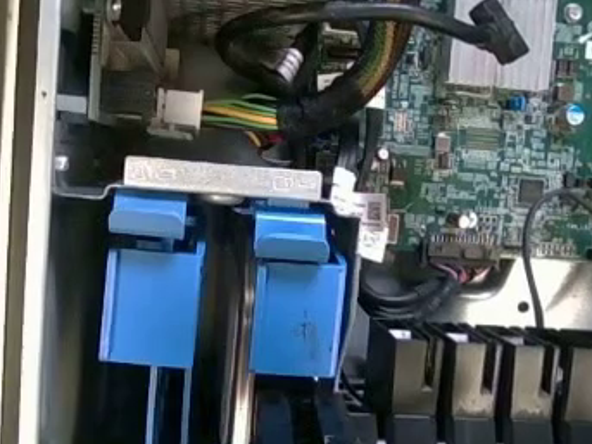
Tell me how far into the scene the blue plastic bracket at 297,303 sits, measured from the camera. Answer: 155 mm
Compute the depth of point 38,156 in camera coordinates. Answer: 132 mm
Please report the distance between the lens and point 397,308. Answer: 293 mm
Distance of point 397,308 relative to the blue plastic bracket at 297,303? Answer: 145 mm
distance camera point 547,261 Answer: 323 mm
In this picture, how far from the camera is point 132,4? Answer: 171 mm
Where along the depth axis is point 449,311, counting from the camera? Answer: 317 mm
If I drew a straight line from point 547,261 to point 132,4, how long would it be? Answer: 232 mm
